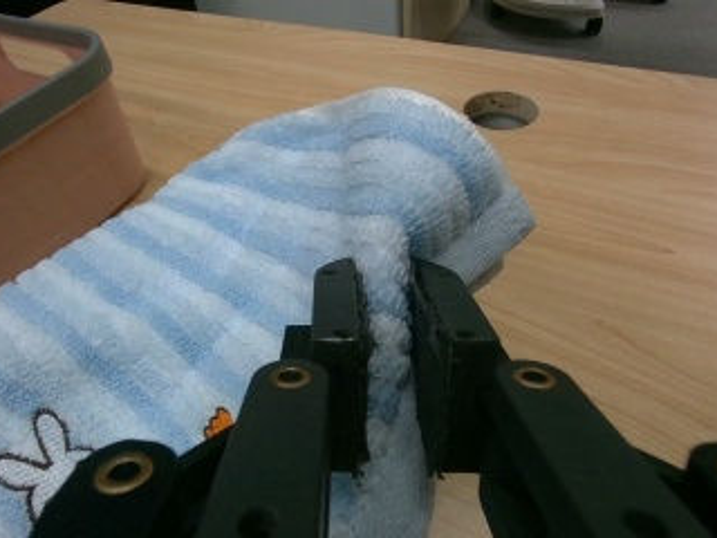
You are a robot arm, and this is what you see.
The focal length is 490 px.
From where this photo was taken, how far away is the spot at (301, 418)? I need it in millimeters. No need to be exact. Just the number.
61

Depth estimate for the spot at (680, 388), please. I need it in millimeters. No need to be exact. Just the number.
196

From this vantage point, how far off is the spot at (171, 153)? I need it in millimeters. No need to be exact. Just the number.
334

Camera-to-spot at (588, 384) range? I need it in millimeters. No need to be exact. Just the number.
200

How far away from the viewer does the spot at (272, 447) sit? I need it in millimeters. No need to be exact. Just the number.
56

What depth does the camera see the spot at (408, 180) at? I need it in millimeters. No need to be exact. Just the number.
109

How far is the spot at (626, 290) from where the picture was taken? I need it in millimeters. No need to be exact. Just the number.
230

